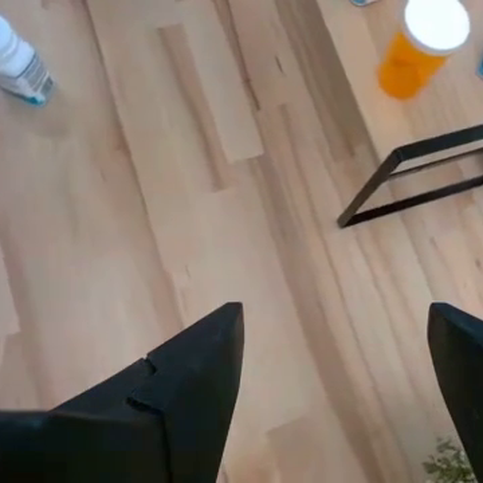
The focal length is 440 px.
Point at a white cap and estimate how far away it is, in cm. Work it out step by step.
Position in the image: (435, 20)
Edges: (405, 27), (470, 27)
Size in pixels = 470 - 405 = 65 px
True size ≈ 4.4 cm
Depth = focal length · true size / size in pixels = 440 · 4.4 / 65 = 29.8 cm
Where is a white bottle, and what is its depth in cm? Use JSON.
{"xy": [0, 51], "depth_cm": 37.3}
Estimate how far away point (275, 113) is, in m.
0.48
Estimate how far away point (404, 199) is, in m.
0.48
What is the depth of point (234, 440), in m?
0.41
